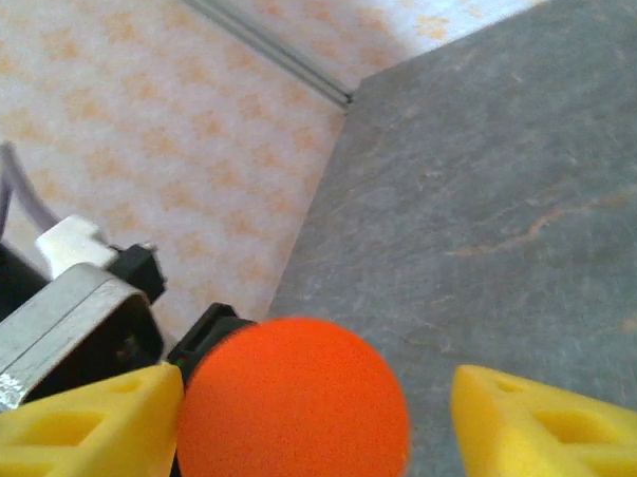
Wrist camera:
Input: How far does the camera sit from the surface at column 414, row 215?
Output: 51.5 cm, roughly.
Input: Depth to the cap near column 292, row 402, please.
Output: Depth: 9.5 cm.
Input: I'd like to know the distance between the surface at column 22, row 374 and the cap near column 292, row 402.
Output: 6.8 cm
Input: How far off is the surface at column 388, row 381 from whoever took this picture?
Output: Roughly 9.7 cm.
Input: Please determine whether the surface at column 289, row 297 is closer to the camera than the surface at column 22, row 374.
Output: No
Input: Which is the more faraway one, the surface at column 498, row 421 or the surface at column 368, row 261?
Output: Looks like the surface at column 368, row 261.
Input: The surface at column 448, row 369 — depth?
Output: The depth is 39.1 cm.
